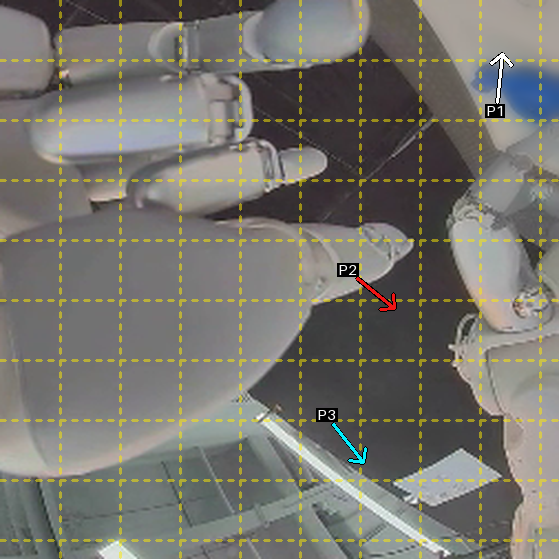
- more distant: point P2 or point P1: Point P2
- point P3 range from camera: 1093 mm
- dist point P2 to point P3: 668 mm
